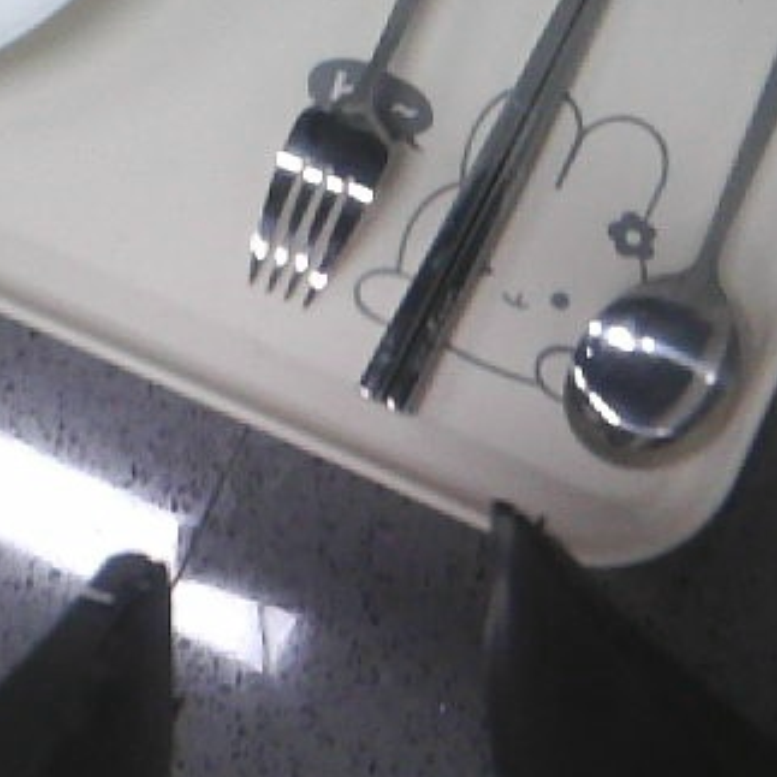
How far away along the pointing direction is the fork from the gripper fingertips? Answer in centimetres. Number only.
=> 17.8
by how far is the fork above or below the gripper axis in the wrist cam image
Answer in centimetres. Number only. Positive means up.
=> 0.6
